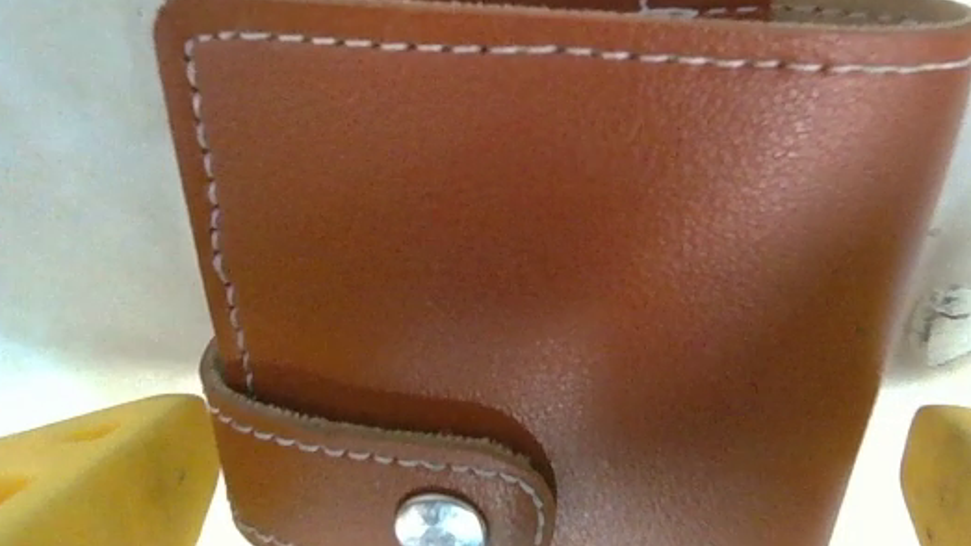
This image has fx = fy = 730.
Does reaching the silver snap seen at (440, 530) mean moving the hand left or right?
Left
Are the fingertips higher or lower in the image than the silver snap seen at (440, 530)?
Higher
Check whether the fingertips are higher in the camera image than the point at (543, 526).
Yes
